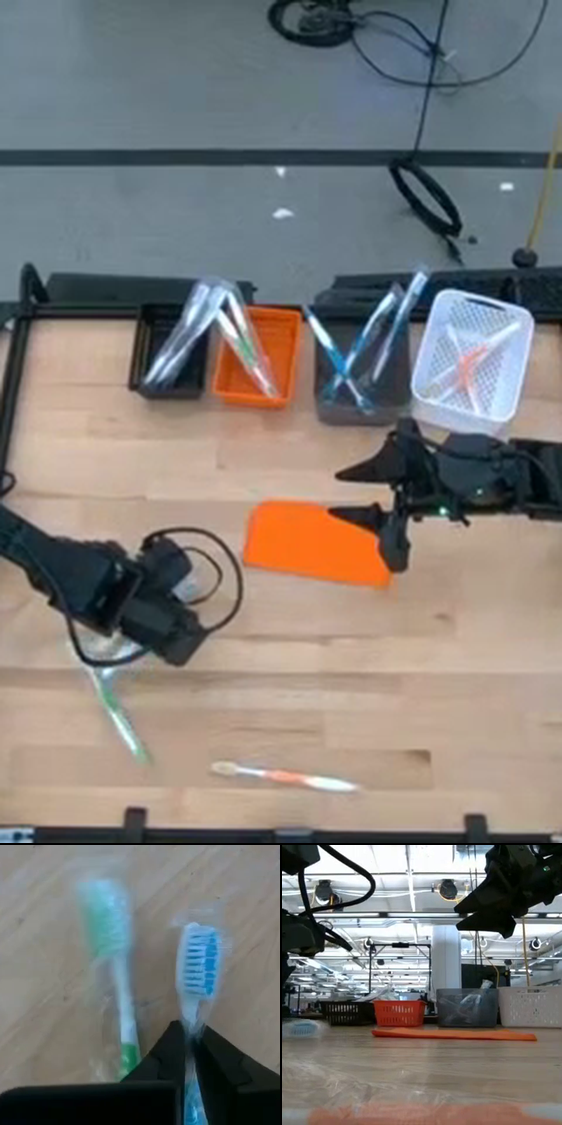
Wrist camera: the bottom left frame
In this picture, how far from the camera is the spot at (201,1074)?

Estimated at 3.5 in.

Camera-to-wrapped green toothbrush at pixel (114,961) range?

It's roughly 3.7 in from the lens.

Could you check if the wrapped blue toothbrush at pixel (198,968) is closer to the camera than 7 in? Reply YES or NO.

YES

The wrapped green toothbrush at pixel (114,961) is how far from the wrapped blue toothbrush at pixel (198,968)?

Approximately 1.2 in.

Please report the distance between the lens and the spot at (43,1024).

Somewhere near 3.9 in.

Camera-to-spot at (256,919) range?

Estimated at 3.7 in.

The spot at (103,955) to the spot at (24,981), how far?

approx 1.2 in

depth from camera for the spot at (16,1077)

Its depth is about 4.0 in.

